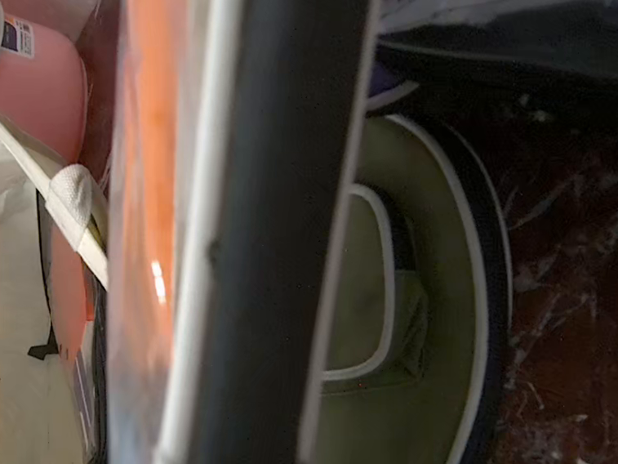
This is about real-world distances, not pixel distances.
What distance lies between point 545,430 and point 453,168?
90mm

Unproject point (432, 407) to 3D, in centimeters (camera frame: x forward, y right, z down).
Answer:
(21.1, 4.4, 6.2)

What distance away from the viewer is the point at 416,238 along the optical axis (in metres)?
0.23

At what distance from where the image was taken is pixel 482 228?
0.21m

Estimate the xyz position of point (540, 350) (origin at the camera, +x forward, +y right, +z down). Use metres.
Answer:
(0.202, 0.076, 0.039)

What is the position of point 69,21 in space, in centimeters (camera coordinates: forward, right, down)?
(67.0, -29.9, -24.1)

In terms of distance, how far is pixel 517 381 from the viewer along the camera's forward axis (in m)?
0.21

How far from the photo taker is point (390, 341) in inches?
8.54

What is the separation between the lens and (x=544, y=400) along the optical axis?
0.20 m

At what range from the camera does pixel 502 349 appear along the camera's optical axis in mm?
196

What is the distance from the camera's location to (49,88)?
56.2 cm

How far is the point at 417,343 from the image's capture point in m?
0.22

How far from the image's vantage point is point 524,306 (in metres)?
0.21
